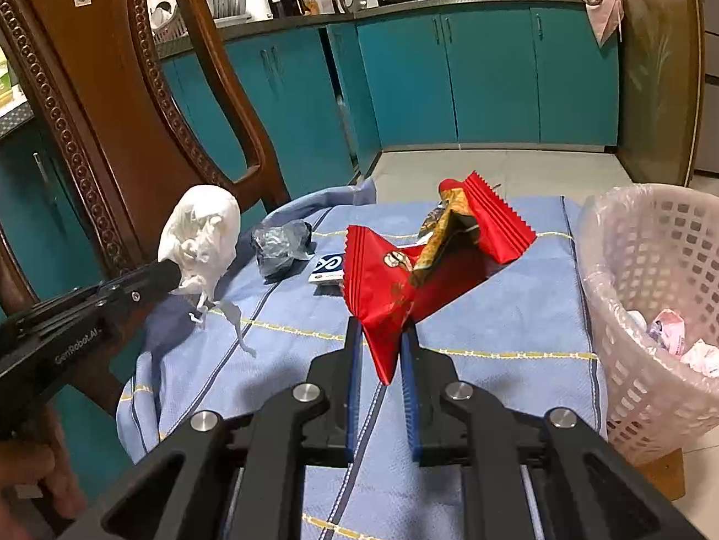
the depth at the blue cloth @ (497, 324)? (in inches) 10.4 in
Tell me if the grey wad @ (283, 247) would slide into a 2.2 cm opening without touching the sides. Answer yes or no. no
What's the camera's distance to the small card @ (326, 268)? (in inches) 13.7 in
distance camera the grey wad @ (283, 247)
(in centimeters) 37.6 cm
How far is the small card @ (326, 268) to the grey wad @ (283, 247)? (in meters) 0.067 m
